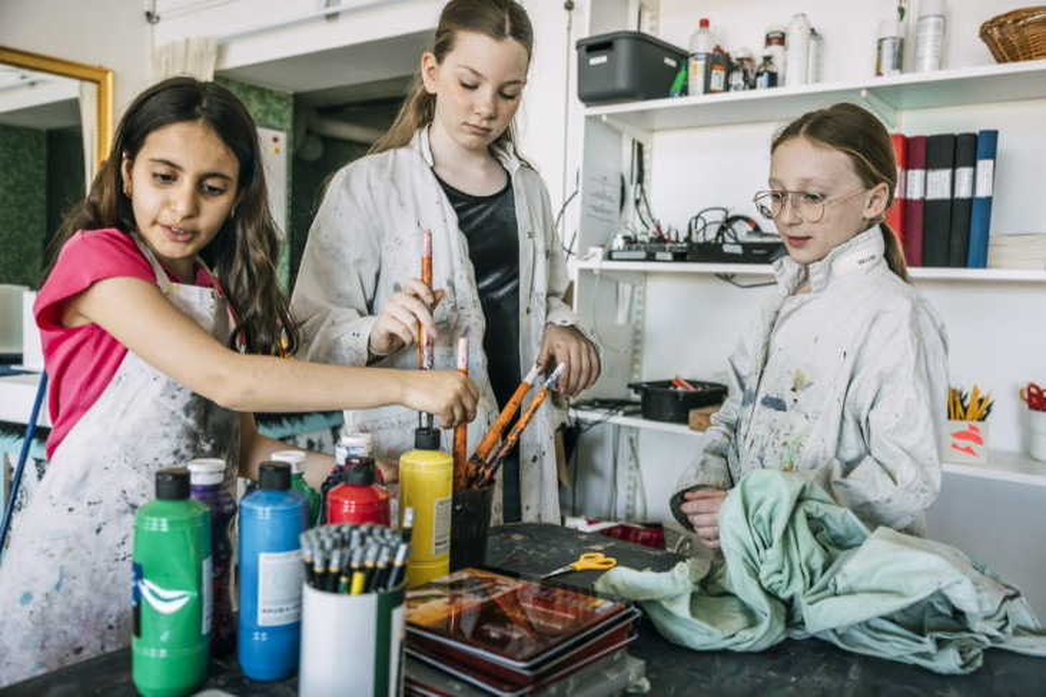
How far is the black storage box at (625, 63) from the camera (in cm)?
260.0
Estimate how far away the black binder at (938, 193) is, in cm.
222.1
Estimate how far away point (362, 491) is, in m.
0.849
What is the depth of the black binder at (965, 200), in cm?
218.8
